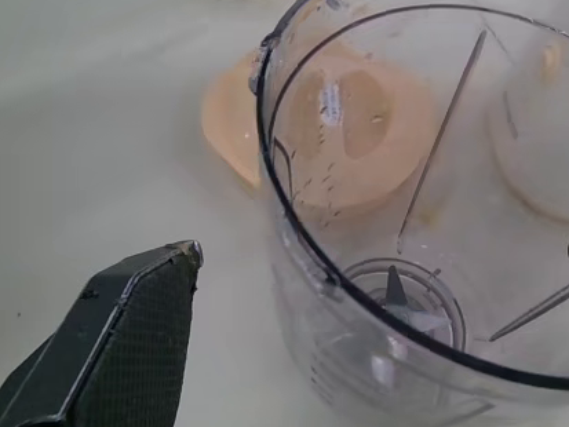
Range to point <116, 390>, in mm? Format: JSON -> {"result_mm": 66}
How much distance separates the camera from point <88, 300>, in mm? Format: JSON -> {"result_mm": 73}
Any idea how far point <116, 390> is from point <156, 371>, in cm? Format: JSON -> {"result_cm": 1.2}
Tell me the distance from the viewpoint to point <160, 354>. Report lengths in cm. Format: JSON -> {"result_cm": 8.1}
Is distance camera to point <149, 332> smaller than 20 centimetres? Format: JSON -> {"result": true}
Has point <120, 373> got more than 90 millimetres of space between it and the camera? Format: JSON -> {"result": false}
